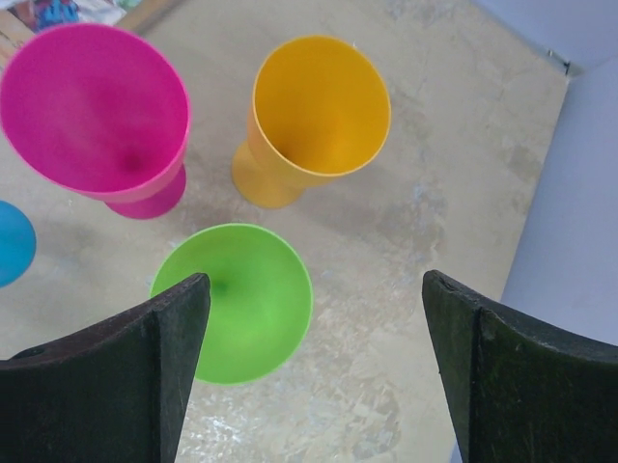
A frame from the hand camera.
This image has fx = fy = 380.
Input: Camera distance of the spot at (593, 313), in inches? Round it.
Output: about 15 inches
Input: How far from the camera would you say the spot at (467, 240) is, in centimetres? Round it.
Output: about 44 centimetres
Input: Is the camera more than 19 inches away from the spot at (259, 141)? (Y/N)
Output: N
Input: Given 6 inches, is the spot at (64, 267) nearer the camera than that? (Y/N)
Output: N
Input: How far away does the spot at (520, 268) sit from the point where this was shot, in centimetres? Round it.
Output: about 47 centimetres
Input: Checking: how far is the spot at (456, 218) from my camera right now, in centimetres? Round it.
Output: about 44 centimetres
